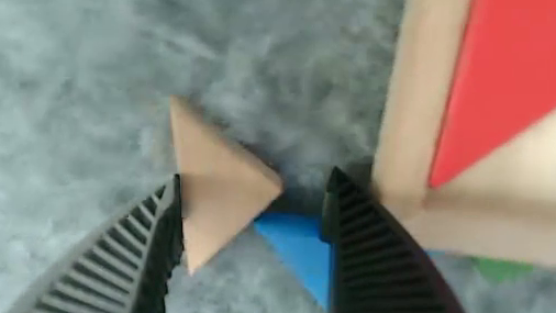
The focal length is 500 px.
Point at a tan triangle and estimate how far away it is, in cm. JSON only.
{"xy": [218, 190], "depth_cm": 12.3}
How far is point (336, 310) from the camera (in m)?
0.084
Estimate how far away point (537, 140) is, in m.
0.120
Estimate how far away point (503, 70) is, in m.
0.109
